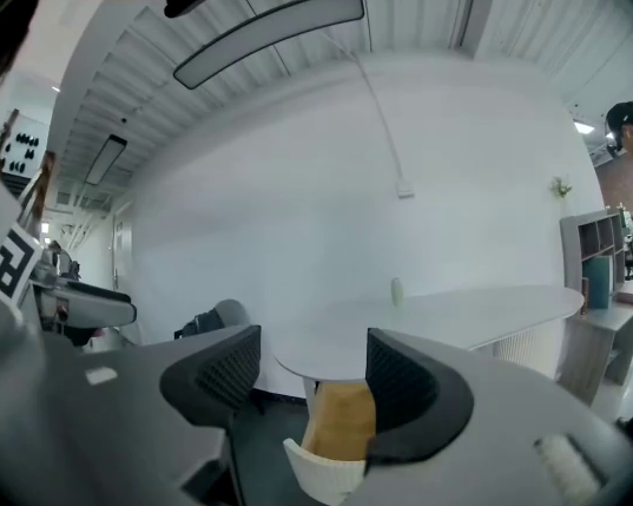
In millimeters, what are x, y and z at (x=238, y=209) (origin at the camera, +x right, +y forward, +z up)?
(-543, 1150, 302)

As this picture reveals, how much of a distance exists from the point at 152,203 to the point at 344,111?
2159 mm

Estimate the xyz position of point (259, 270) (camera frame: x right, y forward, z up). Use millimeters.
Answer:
(-357, 1088, -114)

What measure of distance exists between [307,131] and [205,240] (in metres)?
1.090

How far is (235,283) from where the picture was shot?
1.139 m

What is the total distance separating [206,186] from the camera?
125.2 centimetres

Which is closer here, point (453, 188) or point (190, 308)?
point (453, 188)

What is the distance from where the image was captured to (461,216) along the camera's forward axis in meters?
0.784

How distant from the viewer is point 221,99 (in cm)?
118.3

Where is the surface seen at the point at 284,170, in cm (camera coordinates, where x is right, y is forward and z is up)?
(-20.3, 105.8, 53.0)

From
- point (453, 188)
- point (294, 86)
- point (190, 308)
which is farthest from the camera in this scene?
point (190, 308)

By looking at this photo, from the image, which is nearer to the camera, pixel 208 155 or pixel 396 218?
pixel 396 218

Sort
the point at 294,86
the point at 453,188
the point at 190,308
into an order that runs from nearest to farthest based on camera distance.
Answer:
the point at 453,188
the point at 294,86
the point at 190,308

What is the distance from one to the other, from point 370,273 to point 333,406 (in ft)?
2.070

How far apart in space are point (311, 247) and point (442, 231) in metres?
0.713

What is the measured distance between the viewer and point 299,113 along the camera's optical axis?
1.039 m

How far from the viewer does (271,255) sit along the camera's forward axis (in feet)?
3.510

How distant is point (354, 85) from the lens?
0.931 m

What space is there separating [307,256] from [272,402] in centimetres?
97.7

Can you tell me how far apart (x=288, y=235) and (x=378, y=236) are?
20.36 inches

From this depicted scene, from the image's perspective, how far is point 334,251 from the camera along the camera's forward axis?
0.969 m

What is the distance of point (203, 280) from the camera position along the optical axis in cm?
122.5
